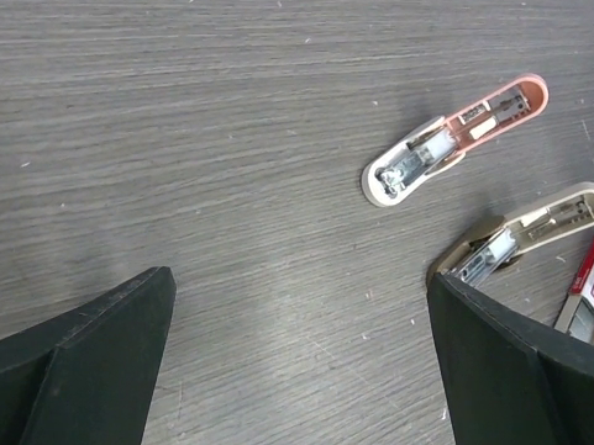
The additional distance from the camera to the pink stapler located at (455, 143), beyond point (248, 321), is 5 centimeters.
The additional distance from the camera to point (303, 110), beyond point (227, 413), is 4 centimeters.
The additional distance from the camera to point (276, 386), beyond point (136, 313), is 12 centimeters.
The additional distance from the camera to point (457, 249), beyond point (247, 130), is 4 centimeters.
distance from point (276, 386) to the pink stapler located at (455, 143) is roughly 17 centimeters
